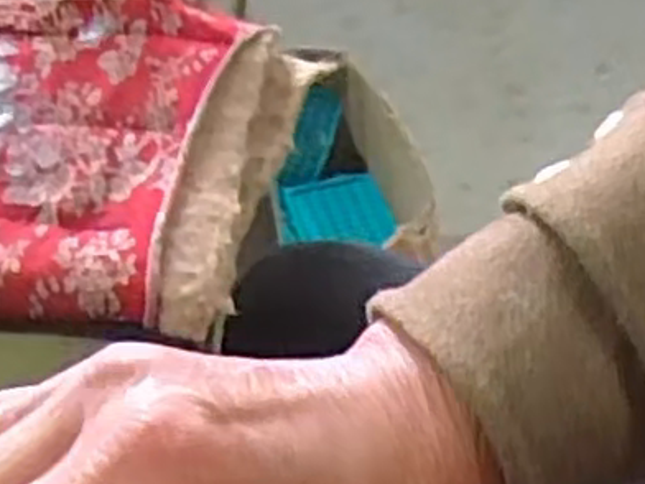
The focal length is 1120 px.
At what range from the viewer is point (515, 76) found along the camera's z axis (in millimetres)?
1488

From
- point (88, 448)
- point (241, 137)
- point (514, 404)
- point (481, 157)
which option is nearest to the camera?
point (88, 448)

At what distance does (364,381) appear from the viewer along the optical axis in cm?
25.9

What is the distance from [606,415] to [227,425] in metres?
0.096

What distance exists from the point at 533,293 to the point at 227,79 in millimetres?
218

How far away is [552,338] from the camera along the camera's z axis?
0.264m

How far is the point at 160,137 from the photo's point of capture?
0.440 m

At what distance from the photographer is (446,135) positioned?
4.706 feet

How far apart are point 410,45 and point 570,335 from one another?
4.263 ft

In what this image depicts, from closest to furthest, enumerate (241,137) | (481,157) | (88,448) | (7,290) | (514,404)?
(88,448)
(514,404)
(7,290)
(241,137)
(481,157)

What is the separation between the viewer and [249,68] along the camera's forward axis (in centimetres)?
46.0

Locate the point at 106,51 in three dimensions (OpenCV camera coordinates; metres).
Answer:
(-0.091, -0.080, 0.470)

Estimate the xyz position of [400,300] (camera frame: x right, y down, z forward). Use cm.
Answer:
(2.0, 1.5, 28.6)

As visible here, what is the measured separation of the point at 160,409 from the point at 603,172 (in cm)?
13.0

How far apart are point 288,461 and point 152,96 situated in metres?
0.253

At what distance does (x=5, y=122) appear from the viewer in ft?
1.484

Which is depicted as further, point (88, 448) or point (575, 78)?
point (575, 78)

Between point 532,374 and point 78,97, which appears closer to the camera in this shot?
point 532,374

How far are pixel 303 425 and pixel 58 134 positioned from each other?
24.7 cm

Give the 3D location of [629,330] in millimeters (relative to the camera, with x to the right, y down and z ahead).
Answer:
(74, 21, 268)

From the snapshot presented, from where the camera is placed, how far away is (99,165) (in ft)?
1.428

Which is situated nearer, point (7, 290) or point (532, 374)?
point (532, 374)

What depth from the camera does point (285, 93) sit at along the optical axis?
468mm
